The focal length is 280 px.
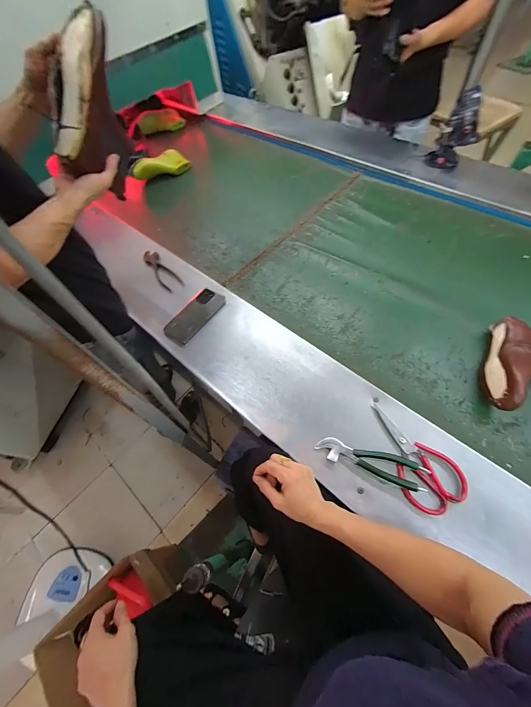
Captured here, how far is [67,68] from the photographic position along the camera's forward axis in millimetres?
475

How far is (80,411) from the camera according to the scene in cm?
150.7

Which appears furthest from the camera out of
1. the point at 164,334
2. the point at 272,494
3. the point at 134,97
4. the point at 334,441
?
the point at 134,97

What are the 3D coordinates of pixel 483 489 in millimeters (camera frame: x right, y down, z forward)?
(371, 232, 477)

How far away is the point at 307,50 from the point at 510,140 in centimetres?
158.5

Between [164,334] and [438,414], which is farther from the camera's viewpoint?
[164,334]

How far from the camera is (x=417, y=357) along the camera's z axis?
66.4 centimetres

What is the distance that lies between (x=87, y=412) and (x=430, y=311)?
5.449ft

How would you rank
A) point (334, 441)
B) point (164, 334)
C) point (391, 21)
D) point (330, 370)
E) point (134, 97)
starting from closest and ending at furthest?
point (334, 441)
point (330, 370)
point (164, 334)
point (391, 21)
point (134, 97)

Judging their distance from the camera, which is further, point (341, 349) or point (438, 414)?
point (341, 349)

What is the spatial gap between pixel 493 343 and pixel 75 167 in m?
0.936

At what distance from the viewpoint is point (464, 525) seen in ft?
1.516

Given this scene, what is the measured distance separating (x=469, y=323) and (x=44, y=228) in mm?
911

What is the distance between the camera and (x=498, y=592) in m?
0.288

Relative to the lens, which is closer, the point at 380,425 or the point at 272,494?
the point at 272,494

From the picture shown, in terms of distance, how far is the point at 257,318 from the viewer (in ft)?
2.332

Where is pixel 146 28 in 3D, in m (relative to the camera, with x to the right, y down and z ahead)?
(-0.461, -1.261, 1.085)

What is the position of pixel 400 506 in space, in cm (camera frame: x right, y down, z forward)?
(23.6, 26.7, 48.8)

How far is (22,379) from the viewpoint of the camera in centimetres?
118.2

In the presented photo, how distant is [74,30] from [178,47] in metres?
1.040

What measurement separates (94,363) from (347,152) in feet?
4.014

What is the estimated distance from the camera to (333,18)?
1347 mm

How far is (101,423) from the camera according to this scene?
4.870 ft
